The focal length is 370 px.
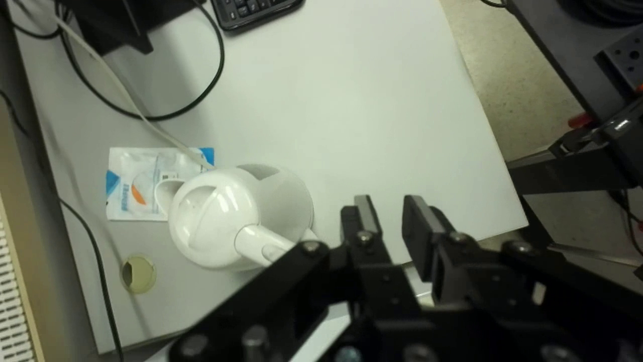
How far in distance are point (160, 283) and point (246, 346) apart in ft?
2.19

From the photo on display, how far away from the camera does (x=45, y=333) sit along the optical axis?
556 millimetres

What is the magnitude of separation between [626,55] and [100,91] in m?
0.86

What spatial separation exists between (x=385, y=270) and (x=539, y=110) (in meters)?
1.59

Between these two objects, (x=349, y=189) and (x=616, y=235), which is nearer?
(x=349, y=189)

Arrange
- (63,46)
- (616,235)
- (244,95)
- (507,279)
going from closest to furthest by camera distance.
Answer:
(507,279) < (244,95) < (63,46) < (616,235)

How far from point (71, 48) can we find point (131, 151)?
0.26 metres

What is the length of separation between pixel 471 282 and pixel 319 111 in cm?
57.9

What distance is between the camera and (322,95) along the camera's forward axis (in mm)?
657

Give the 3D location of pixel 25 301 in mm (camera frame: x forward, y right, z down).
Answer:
(546, -437, 178)

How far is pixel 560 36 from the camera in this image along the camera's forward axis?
49.4cm

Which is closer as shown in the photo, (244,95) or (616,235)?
(244,95)

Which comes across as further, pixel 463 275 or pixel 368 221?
pixel 368 221

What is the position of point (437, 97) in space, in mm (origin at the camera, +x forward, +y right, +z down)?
(626, 198, -144)

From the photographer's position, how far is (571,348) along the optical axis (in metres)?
0.07

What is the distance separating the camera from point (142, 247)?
68.6 centimetres

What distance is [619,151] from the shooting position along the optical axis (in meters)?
0.47

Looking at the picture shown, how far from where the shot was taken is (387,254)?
120 mm

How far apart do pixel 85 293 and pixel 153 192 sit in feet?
0.74

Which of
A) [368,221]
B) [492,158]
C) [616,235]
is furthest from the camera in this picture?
[616,235]

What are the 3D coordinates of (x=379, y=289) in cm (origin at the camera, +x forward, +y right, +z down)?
(9.4, 1.5, 2.8)

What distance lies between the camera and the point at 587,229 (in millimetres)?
1316

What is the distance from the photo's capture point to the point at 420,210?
0.512 ft
